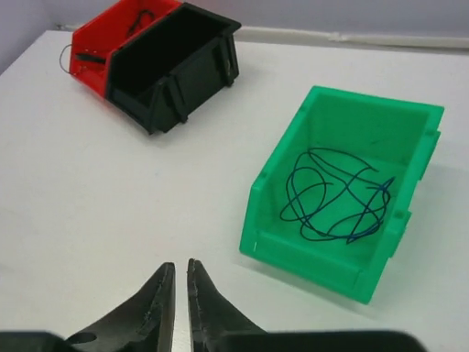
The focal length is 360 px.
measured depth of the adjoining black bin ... 0.56 m
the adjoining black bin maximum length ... 0.19 m
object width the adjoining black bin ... 0.13 m
